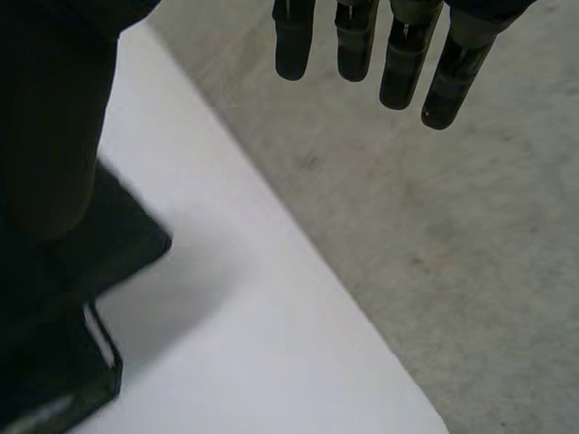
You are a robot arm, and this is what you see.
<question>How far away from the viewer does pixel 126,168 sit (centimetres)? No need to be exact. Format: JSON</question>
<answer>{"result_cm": 38}</answer>
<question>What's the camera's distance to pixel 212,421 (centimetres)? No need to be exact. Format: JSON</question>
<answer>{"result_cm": 32}</answer>
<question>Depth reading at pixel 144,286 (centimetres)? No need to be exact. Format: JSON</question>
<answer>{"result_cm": 33}</answer>
